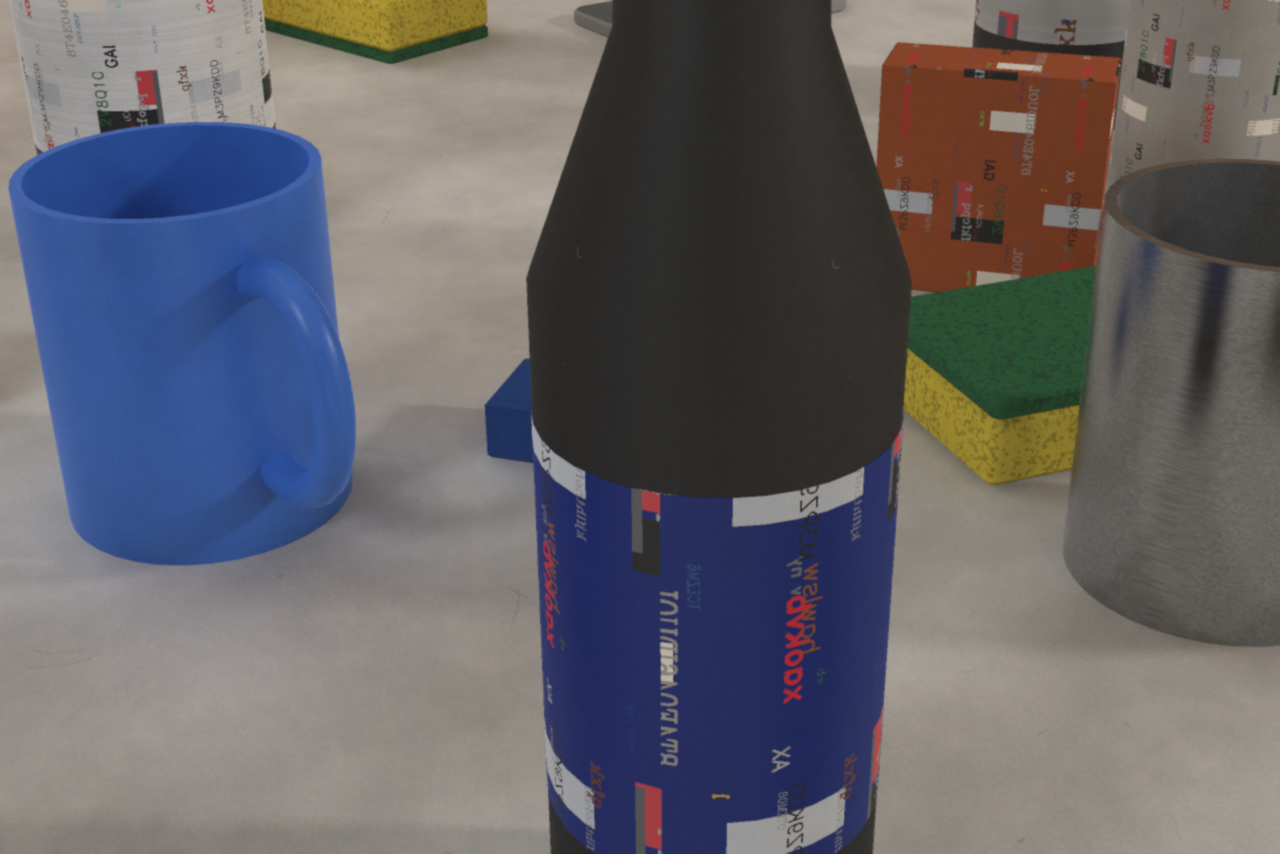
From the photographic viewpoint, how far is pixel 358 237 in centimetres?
66.4

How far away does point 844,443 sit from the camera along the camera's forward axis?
0.850ft

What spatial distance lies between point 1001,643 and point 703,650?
0.173 meters

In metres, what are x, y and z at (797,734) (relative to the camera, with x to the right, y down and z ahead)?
(0.025, 0.049, 0.280)

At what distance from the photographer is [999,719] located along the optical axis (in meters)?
0.396

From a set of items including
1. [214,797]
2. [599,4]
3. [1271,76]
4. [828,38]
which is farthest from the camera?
[599,4]

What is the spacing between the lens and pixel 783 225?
24.4 centimetres

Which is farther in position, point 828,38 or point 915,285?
point 915,285

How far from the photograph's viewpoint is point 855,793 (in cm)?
29.6

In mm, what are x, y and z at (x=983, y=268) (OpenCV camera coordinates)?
(119, -55, 602)

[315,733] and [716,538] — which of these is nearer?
[716,538]

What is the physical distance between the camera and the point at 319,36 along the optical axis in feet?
2.958

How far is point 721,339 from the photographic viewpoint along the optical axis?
0.245 m

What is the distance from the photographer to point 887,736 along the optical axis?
0.391 meters

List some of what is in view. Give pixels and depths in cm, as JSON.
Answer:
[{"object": "mug", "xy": [188, 338], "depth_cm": 42.8}]

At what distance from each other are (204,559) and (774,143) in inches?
10.35

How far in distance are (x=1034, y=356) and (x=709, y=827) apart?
0.254 metres

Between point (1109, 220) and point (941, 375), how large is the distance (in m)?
0.103
